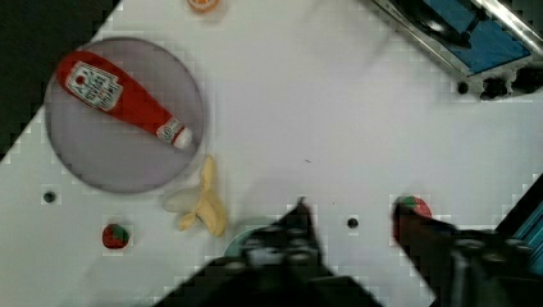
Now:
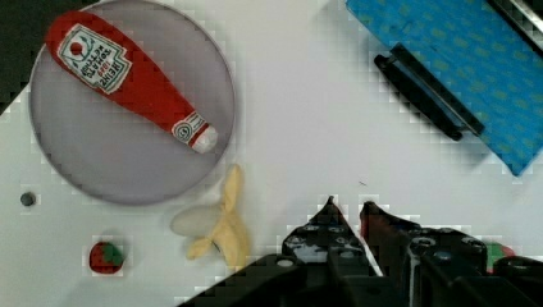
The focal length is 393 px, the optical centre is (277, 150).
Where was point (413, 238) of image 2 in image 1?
on the gripper
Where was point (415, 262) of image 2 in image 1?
on the gripper
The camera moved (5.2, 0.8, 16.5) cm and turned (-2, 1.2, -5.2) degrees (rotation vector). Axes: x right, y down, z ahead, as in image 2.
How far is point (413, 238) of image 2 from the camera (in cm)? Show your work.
Match in image 1: it moves with the camera, so can't triangulate
Depth by eye ≈ 13.3 cm
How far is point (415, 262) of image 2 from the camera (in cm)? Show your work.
Match in image 1: it moves with the camera, so can't triangulate
Depth by eye ≈ 12.7 cm
